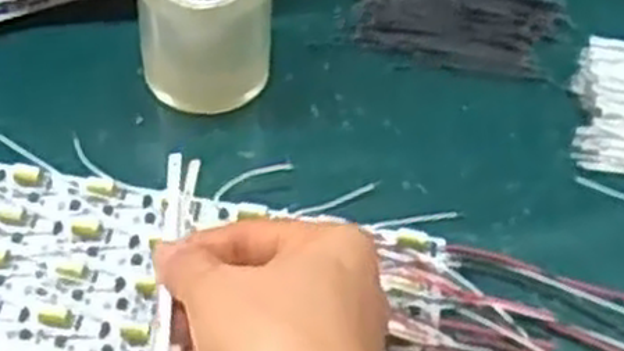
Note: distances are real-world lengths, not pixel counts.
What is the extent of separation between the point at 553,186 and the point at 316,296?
7.44 inches

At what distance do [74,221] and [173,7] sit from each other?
10.5 cm

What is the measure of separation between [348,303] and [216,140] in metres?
0.172

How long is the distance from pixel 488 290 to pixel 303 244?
118 millimetres

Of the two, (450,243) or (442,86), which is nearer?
(450,243)

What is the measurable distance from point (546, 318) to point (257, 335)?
16.1 cm

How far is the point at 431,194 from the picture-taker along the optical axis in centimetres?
47.7

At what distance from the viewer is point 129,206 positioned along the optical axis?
461 mm

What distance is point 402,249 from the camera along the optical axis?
0.449m

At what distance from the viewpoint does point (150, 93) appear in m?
0.502

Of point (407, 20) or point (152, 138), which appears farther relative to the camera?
point (407, 20)

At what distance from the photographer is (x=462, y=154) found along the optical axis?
1.615ft

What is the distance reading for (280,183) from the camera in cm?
48.0

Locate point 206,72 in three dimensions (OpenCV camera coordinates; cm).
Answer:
(-5.0, -4.8, 48.3)

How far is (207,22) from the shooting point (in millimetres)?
463

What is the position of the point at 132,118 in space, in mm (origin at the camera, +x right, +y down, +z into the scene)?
(-86, -27, 491)

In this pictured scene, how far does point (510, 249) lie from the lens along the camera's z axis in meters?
0.462

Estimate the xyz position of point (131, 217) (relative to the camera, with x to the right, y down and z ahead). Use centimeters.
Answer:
(-8.0, 1.9, 45.7)

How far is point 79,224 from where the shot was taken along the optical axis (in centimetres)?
45.0

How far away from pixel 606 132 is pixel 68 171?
250 mm
